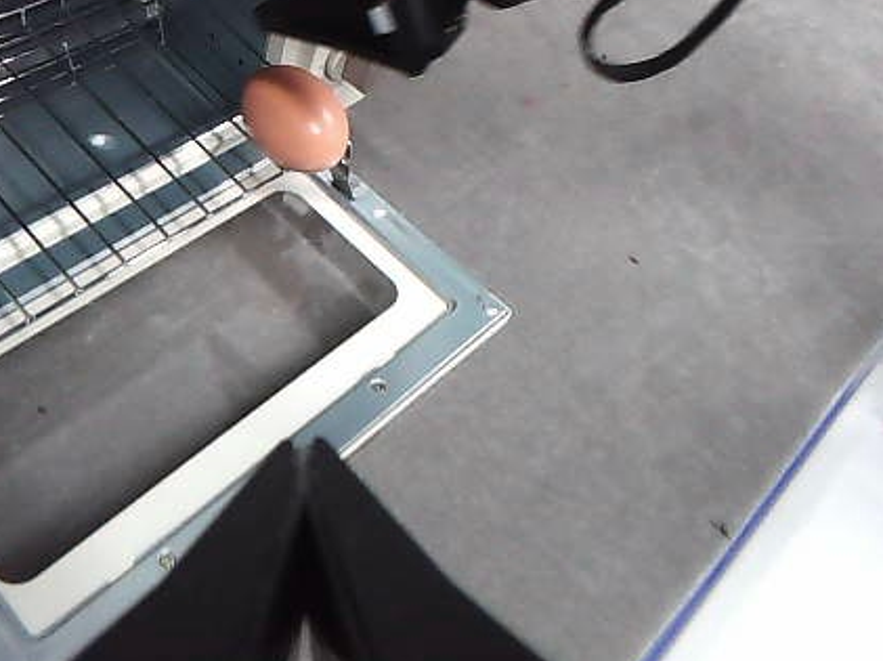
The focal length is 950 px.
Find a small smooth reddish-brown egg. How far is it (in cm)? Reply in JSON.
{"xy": [296, 118], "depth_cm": 41.5}
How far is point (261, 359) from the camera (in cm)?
47.5
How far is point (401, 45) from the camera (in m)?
0.381
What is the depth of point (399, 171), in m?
0.574
